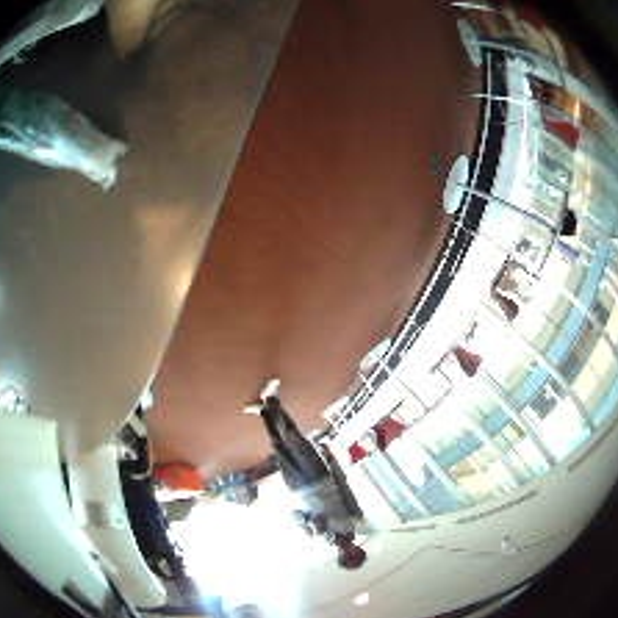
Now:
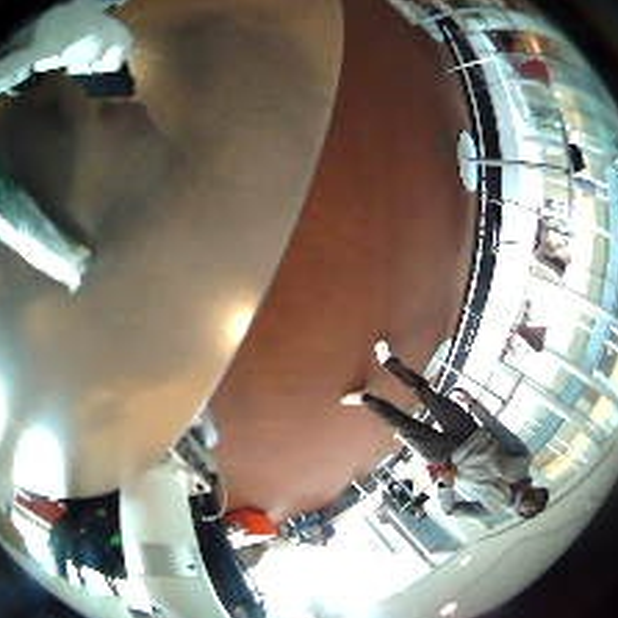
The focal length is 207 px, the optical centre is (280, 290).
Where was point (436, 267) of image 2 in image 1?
[391, 273]
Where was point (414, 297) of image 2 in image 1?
[362, 296]
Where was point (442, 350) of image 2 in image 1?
[379, 348]
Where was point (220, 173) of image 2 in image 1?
[94, 345]
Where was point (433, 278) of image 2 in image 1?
[386, 282]
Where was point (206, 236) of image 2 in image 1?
[96, 375]
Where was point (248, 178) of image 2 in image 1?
[114, 348]
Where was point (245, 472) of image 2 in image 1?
[180, 429]
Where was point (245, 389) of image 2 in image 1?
[184, 355]
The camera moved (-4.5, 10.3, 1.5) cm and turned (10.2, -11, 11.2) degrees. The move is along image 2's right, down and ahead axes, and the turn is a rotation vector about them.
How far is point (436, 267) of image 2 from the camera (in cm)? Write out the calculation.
In image 1: (391, 273)
Lens distortion: too large to triangulate
Depth ≈ 145.2 cm
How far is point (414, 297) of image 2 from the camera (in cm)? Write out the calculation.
In image 1: (362, 296)
Lens distortion: too large to triangulate
Depth ≈ 143.3 cm
